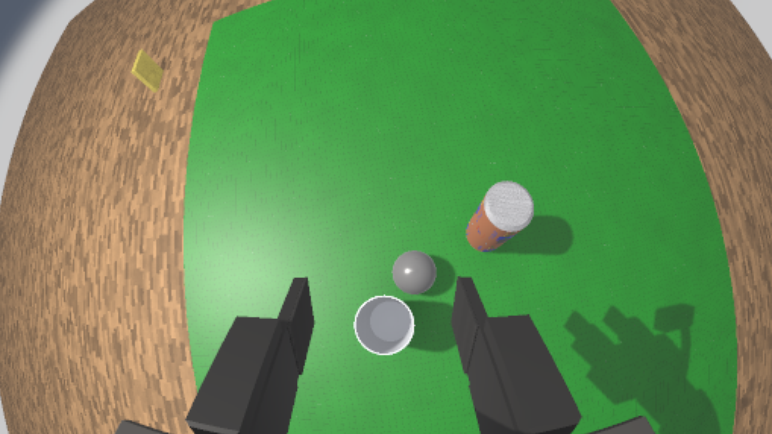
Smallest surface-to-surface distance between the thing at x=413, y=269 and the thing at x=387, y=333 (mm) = 12
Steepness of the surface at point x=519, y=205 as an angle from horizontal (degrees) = 0
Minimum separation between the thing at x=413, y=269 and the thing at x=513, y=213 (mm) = 58
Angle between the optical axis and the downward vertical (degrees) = 16
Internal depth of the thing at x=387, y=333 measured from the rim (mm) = 82
